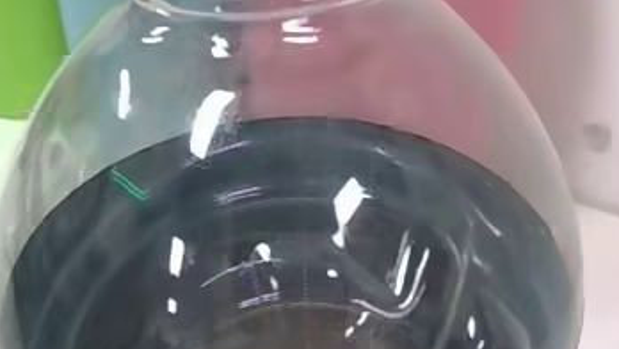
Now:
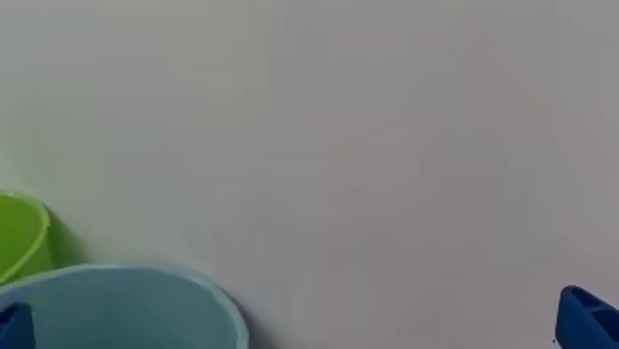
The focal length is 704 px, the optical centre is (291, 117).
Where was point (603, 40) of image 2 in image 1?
out of view
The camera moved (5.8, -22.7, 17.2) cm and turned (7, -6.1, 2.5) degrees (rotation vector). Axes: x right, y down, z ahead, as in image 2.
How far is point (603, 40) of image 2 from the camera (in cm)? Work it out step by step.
In image 1: out of view, so can't triangulate
Depth by eye ≈ 17.9 cm
